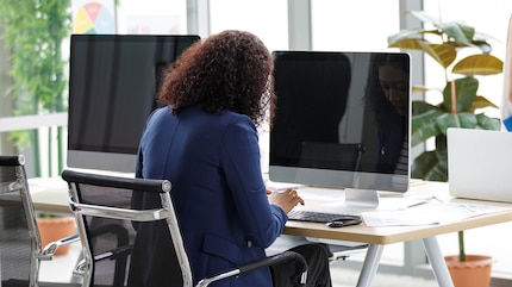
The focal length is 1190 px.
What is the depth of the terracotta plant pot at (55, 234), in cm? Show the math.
Edges: (56, 216), (56, 256)
Physical span ≈ 21.8 cm
Span in the image = 256 - 216 = 40 px
Depth = focal length × physical span / span in the image = 1190 × 21.8 / 40 = 648.5 cm
